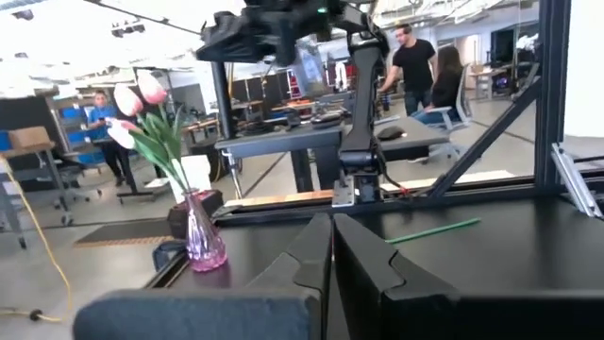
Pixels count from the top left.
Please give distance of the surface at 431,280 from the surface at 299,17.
44.3 centimetres.

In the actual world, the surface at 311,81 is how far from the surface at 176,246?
73.7 centimetres.

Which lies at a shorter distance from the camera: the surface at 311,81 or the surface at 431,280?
The surface at 431,280.

